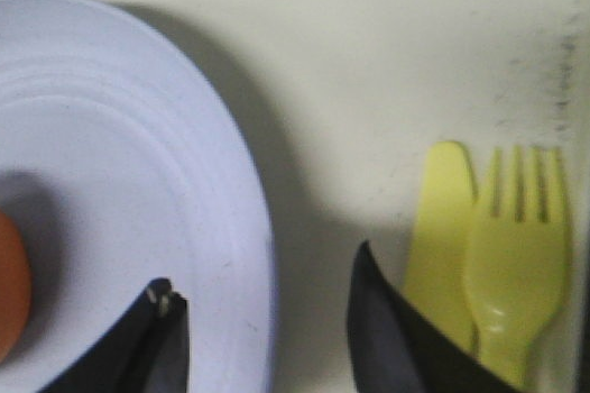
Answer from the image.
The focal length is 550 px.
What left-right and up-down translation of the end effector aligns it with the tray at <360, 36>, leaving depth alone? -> right: 31 millimeters; up: 46 millimeters
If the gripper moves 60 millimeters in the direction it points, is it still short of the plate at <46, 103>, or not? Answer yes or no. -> yes
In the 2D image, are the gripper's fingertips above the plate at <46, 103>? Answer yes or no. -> no
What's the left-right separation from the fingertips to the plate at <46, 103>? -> left: 87 millimeters
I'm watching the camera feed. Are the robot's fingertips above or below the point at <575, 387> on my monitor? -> above
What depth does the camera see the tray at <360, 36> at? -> 181 millimeters
